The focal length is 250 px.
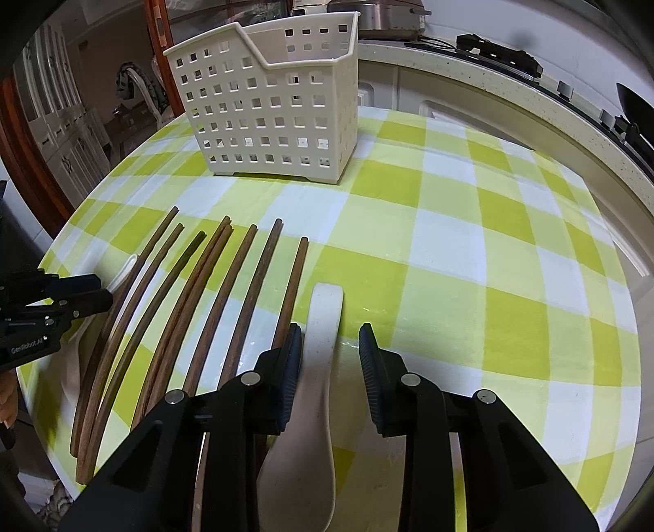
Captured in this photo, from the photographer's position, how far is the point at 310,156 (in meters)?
0.19

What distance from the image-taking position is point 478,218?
0.591ft

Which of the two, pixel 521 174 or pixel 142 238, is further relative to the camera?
pixel 521 174

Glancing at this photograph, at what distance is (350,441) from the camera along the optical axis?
0.335ft

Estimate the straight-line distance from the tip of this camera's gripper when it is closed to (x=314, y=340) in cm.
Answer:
0.9

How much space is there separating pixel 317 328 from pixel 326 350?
0.01 m

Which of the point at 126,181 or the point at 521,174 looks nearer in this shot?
the point at 521,174

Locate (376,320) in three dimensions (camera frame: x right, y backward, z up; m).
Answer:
(0.026, -0.138, -0.028)

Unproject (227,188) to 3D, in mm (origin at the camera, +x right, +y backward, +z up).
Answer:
(-98, -220, 79)

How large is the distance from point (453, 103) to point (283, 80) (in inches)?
15.27

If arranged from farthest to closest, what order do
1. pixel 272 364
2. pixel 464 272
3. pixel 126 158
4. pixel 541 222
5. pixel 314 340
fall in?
pixel 126 158
pixel 541 222
pixel 464 272
pixel 314 340
pixel 272 364

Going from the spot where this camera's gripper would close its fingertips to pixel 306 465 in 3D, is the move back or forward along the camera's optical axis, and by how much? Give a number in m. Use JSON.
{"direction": "back", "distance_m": 0.042}

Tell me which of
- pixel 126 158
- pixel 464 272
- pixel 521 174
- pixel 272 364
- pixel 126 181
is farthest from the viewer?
pixel 126 158

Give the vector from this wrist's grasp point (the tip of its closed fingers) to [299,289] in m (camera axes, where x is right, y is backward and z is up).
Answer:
(-0.019, -0.024, 0.025)

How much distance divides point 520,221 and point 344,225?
0.16 meters

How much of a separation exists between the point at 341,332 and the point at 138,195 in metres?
0.30

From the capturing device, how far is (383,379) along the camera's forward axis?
0.08m

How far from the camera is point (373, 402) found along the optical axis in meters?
0.08

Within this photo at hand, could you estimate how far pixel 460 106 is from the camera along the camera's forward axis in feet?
1.14

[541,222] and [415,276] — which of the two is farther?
[541,222]

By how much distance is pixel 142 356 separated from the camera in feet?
0.42

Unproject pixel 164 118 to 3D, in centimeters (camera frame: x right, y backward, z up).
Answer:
(-136.3, -147.9, 126.3)

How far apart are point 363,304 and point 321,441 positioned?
79 mm

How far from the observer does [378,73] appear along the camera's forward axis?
418 mm

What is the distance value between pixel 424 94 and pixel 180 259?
1.656ft

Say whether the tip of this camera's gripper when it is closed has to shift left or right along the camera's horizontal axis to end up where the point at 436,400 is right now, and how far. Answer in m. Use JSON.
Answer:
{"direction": "right", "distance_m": 0.031}

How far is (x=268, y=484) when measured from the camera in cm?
8.4
